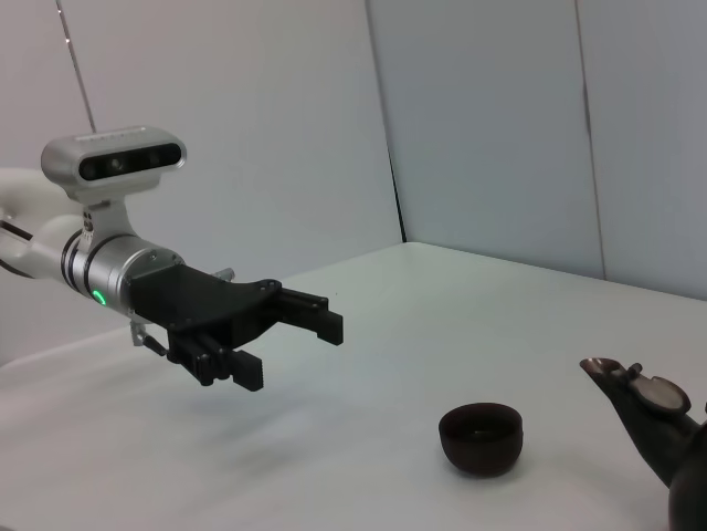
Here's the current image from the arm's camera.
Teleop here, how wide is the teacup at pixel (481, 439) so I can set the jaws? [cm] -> Probably around 4.8 cm.
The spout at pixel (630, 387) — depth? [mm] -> Its depth is about 317 mm.
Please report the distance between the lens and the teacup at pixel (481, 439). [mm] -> The depth is 427 mm.
